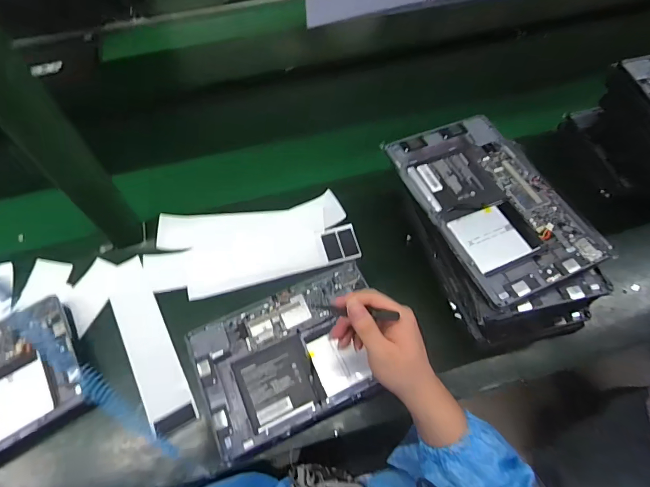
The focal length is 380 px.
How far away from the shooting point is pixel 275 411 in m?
0.461

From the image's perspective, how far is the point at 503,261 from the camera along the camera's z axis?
43.2cm

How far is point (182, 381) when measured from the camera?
50.9 centimetres

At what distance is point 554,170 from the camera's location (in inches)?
28.22

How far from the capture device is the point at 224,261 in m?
0.614

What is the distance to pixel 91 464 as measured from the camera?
0.462m

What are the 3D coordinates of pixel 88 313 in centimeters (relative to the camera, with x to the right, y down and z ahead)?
(-34.6, 10.2, 55.4)

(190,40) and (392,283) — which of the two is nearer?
(392,283)

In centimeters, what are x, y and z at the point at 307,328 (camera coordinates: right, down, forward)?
(-2.4, 11.5, 51.3)

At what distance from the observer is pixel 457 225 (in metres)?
0.456

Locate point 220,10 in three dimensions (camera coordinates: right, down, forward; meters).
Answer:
(-0.282, -0.631, 1.023)

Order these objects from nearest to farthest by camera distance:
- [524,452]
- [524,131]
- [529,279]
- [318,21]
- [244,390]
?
[529,279] < [244,390] < [318,21] < [524,131] < [524,452]

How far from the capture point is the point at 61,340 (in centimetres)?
51.0

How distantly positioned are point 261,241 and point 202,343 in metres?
0.194

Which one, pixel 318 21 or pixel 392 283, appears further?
pixel 318 21

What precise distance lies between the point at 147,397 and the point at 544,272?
0.515 meters

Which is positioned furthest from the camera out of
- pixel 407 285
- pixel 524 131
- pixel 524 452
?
pixel 524 452

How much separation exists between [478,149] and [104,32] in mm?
961

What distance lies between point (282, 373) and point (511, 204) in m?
0.360

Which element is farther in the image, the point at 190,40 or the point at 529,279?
the point at 190,40

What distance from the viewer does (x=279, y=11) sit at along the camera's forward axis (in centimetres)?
103.5

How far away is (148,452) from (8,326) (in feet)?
0.887

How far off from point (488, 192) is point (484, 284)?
0.443 ft
